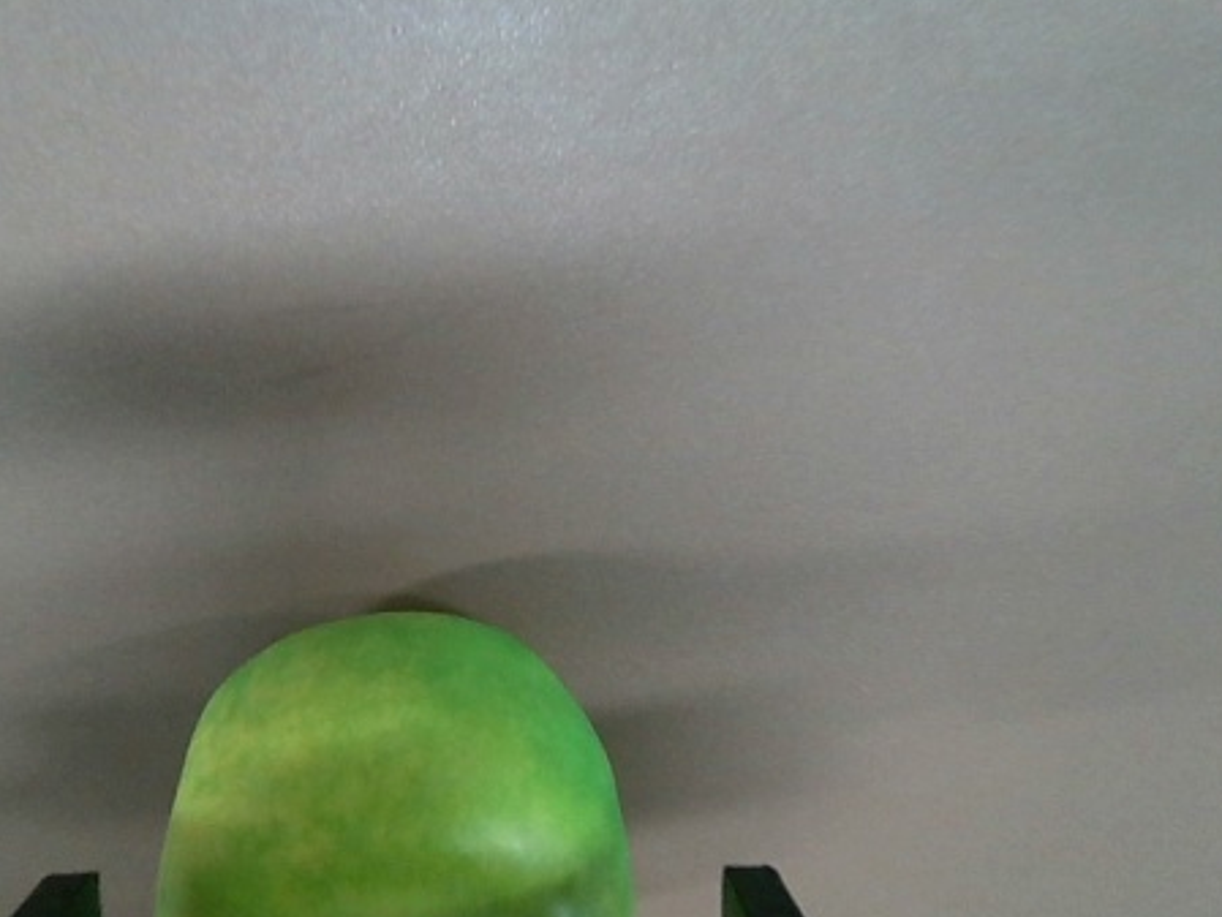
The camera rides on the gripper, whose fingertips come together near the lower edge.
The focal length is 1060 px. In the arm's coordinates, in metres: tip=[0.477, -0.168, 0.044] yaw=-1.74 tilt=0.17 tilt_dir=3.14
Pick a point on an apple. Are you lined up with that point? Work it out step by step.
Apple: pixel (395, 899)
Going straight down, the gripper lands at: (413, 890)
Gap right in the picture ≈ -0.003 m
Gap up in the picture ≈ 0.004 m
Picture right, in the arm's axes = (cos(yaw), sin(yaw)) = (cos(-1.74), sin(-1.74)) = (-0.168, -0.986)
Picture up, in the arm's axes = (-sin(yaw), cos(yaw)) = (0.986, -0.168)
Move = gap right × picture right + gap up × picture up = -0.003 × (-0.168, -0.986) + 0.004 × (0.986, -0.168) = (0.004, 0.002) m
New position = tip + move = (0.477, -0.168) + (0.004, 0.002) = (0.481, -0.166) m
Length of the move = √(0.004² + 0.002²) = 0.004 m
Lined up (within 0.02 m)? 0.004 < 0.02, so yes
